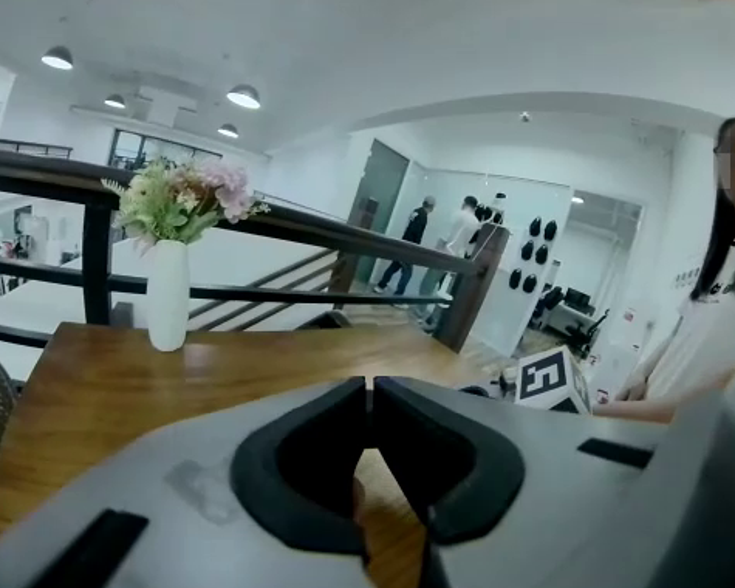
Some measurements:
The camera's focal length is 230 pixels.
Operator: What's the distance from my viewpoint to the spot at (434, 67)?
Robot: 1.387 m
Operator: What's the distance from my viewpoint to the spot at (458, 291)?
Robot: 1.324 m
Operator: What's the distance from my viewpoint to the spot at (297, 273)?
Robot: 2.134 m
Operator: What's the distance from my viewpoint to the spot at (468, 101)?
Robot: 1.270 m
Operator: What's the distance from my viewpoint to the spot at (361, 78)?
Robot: 2.072 m
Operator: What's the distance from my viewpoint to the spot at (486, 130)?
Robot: 2.848 m
